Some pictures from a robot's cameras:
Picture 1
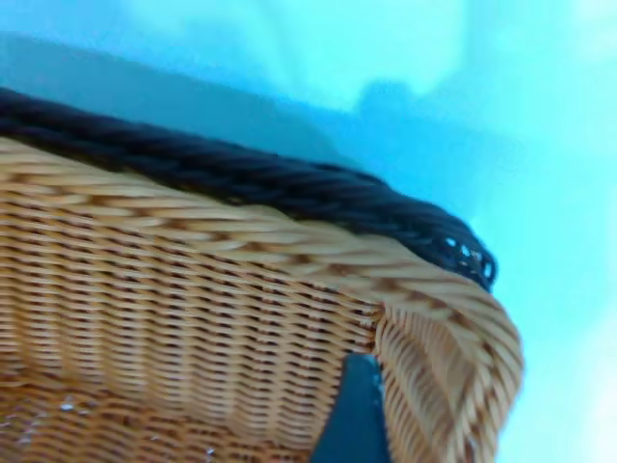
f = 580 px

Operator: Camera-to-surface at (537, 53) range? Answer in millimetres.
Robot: 297 mm.
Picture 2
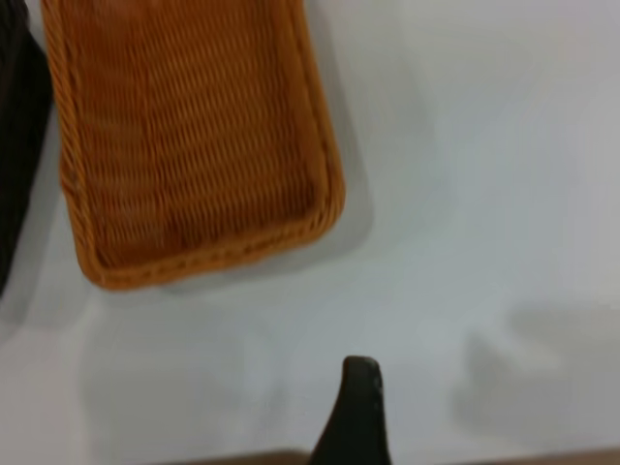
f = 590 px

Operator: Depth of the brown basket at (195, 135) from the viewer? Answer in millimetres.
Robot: 510 mm.
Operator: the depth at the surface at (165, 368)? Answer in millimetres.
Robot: 490 mm.
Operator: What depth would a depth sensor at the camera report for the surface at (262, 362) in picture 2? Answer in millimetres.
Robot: 468 mm.
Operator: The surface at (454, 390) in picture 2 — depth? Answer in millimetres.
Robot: 427 mm.
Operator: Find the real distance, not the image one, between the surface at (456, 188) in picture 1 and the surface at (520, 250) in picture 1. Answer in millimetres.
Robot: 53 mm.
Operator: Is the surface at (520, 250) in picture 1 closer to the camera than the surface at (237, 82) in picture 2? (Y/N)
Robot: Y.
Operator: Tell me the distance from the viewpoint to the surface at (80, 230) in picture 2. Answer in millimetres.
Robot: 444 mm.
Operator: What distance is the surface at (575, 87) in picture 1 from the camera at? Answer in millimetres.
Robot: 300 mm.
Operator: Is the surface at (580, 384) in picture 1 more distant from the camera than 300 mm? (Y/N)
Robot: Y.
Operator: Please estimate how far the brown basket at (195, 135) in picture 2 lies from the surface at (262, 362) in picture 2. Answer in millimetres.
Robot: 202 mm.
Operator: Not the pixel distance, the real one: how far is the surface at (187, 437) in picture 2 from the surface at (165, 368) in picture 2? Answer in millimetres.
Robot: 58 mm.
